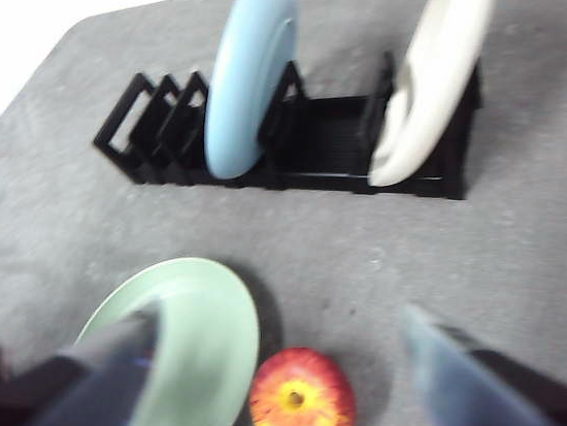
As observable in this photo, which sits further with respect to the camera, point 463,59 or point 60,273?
point 60,273

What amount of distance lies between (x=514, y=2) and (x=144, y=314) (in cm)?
53.9

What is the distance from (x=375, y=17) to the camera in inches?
23.13

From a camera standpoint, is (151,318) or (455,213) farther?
(455,213)

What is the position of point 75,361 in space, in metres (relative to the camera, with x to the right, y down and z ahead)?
(-0.041, 0.029, 0.091)

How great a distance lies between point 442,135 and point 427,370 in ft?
0.847

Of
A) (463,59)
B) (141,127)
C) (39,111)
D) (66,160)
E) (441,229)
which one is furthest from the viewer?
(39,111)

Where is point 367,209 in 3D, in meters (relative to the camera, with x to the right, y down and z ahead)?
(0.078, -0.003, 0.432)

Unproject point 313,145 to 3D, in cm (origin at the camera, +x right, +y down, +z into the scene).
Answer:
(3.2, -7.2, 49.7)

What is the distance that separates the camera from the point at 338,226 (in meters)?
0.434

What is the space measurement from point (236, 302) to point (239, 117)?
16.1 centimetres

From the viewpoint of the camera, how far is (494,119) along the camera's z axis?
0.430m

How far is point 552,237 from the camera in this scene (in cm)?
35.0

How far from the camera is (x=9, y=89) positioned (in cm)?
94.9

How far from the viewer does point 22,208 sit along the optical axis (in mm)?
662

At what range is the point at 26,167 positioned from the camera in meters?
0.721

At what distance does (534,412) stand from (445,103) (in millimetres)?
242

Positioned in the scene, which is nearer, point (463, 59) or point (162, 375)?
point (463, 59)

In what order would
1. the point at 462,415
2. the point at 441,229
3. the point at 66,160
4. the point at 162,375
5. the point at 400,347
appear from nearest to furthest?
the point at 462,415 → the point at 400,347 → the point at 441,229 → the point at 162,375 → the point at 66,160

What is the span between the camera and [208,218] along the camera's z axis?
0.507 metres

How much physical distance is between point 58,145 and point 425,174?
57.1 cm

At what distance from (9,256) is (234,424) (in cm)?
41.4

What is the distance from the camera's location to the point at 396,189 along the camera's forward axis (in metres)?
0.424
